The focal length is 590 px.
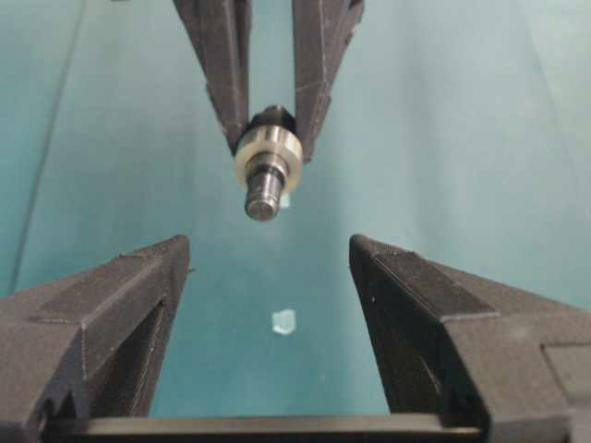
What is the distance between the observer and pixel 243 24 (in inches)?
9.07

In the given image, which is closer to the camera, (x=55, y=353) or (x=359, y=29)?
(x=55, y=353)

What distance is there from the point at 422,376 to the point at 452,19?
398 millimetres

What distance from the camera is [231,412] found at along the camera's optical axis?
0.30 metres

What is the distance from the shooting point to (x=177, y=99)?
1.353 feet

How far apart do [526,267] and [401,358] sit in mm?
246

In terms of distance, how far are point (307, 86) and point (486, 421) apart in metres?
0.16

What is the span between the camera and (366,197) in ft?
1.20

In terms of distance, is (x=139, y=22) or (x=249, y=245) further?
(x=139, y=22)

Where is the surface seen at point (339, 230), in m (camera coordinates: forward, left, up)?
(0.353, -0.033, -0.008)

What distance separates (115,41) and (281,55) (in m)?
0.13

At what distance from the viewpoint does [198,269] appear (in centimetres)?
34.0

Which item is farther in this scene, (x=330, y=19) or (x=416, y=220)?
(x=416, y=220)

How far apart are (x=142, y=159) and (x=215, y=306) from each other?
0.12 meters

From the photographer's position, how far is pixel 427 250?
1.130 ft

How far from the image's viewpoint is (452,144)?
0.39 metres

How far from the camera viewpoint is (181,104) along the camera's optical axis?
1.342ft

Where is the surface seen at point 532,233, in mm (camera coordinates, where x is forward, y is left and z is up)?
(349, -148, -9)

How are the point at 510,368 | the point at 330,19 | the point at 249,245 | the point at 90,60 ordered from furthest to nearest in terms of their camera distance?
the point at 90,60
the point at 249,245
the point at 330,19
the point at 510,368

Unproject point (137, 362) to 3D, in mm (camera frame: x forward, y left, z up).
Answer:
(125, 31, -31)

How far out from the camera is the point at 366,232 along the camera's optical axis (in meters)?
0.35

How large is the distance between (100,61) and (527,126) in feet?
1.00

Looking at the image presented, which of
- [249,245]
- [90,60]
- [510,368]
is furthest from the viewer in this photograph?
[90,60]
